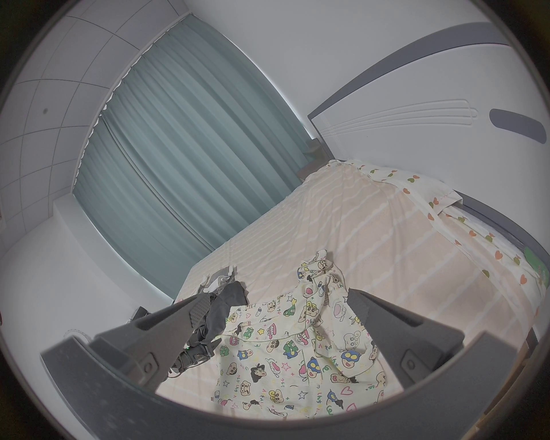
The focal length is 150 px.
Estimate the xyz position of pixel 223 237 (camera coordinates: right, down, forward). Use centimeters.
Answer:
(-64.1, 21.3, 177.5)

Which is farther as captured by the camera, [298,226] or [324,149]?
[324,149]

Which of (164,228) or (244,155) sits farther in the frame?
(164,228)

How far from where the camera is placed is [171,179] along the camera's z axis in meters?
1.421

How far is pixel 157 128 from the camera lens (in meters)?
1.172

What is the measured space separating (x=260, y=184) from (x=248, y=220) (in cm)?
43.3

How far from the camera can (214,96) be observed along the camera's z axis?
1.138m

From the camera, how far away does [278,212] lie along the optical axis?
1182 millimetres

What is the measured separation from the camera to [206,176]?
1451 mm

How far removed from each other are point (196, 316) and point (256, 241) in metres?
0.981

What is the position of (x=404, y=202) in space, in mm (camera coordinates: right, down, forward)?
(367, -49, 333)

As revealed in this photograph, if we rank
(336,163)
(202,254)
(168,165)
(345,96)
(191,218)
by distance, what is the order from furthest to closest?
(202,254) → (191,218) → (168,165) → (336,163) → (345,96)

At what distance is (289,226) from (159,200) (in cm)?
161.1

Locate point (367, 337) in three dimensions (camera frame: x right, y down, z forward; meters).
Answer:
(0.199, 0.251, 0.232)

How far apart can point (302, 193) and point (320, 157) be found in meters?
0.530

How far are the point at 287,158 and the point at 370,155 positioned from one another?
992 mm

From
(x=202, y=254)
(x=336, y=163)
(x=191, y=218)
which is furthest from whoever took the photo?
(x=202, y=254)

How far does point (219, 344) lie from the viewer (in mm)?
474

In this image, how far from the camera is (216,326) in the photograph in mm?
530

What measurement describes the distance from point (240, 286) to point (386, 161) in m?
0.914

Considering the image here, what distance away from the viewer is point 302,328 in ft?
1.147

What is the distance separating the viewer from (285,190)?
5.262 ft
